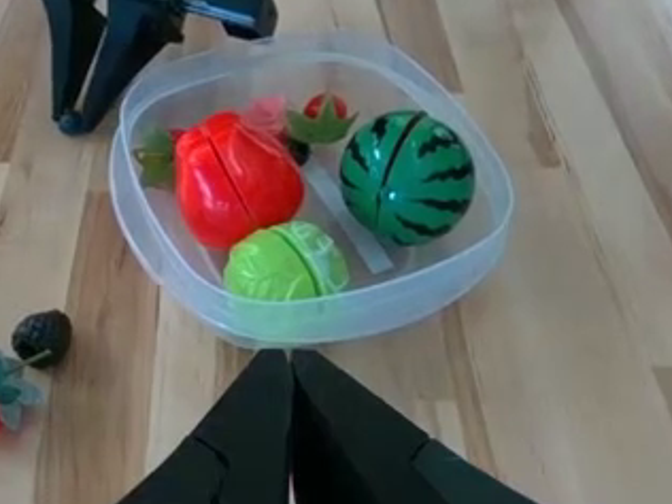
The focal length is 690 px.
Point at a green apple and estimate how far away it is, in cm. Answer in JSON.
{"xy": [283, 264], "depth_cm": 28.2}
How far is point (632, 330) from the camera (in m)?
0.325
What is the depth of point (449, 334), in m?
0.320
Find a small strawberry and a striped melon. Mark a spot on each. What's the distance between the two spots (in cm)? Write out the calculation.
Small strawberry: pixel (322, 107), depth ≈ 35.2 cm
Striped melon: pixel (407, 175), depth ≈ 29.7 cm
Difference across the image ≈ 5.2 cm
Depth difference = 35.2 − 29.7 = 5.5 cm
Distance = √(difference across the image² + depth difference²) = √(5.2² + 5.5²) = 7.6 cm
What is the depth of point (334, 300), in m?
0.274
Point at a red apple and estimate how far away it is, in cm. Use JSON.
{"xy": [237, 175], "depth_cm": 30.5}
